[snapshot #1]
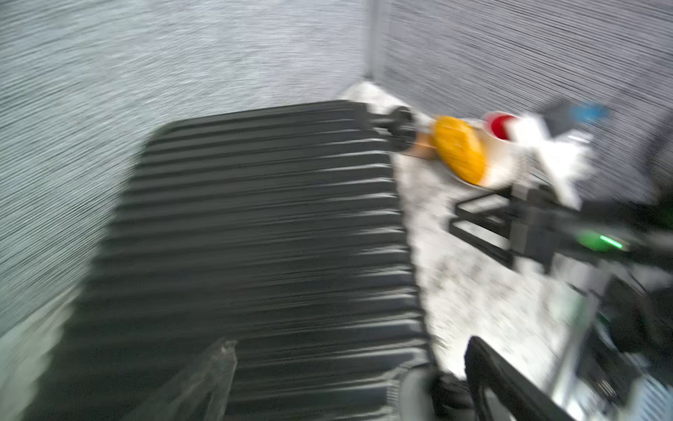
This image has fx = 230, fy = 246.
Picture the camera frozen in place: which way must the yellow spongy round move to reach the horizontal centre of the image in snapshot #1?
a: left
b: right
a

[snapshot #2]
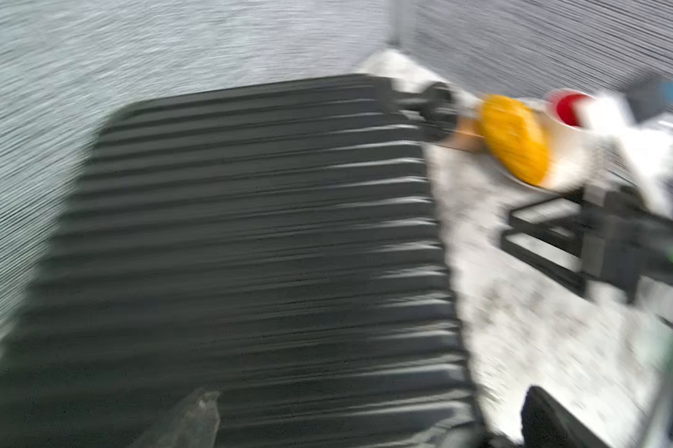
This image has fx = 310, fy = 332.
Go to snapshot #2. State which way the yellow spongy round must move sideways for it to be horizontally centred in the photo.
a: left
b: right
a

